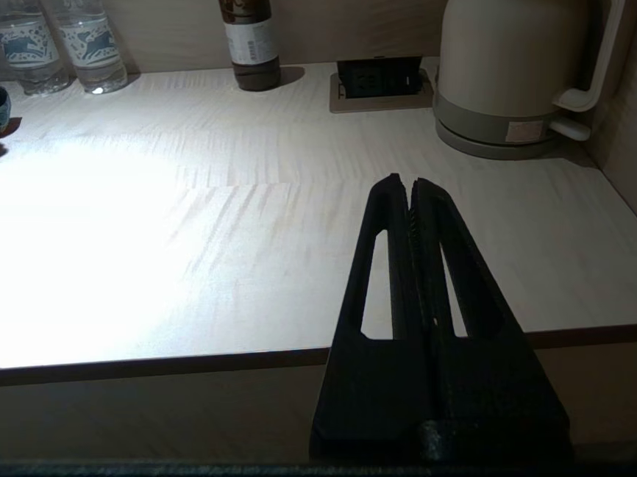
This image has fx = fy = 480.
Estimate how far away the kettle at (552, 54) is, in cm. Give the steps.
Actual size: about 16.9 cm
Opposite edges: (441, 42), (620, 62)
Apparent size = sqrt((620 - 441)^2 + (62 - 42)^2) = 180 px
Distance = focal length * actual size / apparent size = 480 * 16.9 / 180 = 45.1 cm
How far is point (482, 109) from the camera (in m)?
0.470
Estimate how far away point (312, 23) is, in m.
0.691
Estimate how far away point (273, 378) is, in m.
0.335
